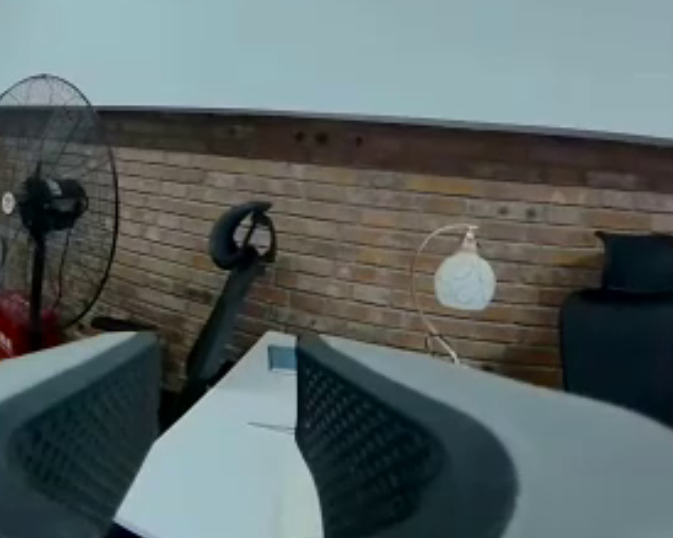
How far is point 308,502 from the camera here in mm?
548

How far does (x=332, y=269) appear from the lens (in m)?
1.216

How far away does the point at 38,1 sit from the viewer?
3.477 ft

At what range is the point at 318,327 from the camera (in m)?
1.248

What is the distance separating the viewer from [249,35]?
995 millimetres

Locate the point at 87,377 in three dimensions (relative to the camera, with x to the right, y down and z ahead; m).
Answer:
(-0.052, 0.027, 0.072)

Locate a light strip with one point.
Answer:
(300, 507)

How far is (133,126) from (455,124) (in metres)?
1.172

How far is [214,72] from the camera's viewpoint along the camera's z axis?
3.373 feet

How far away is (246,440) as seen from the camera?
65.8 cm

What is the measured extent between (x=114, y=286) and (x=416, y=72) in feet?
4.405

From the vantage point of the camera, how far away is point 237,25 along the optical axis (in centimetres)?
99.3

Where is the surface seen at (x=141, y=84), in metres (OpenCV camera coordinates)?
(-0.671, -0.627, 1.066)

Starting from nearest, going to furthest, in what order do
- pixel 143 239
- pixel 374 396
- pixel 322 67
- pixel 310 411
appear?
pixel 374 396, pixel 310 411, pixel 322 67, pixel 143 239

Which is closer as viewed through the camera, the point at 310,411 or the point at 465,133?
the point at 310,411

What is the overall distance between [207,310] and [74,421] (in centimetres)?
130.0

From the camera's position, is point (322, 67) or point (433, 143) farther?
point (433, 143)

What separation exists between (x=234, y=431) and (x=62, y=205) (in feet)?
2.743
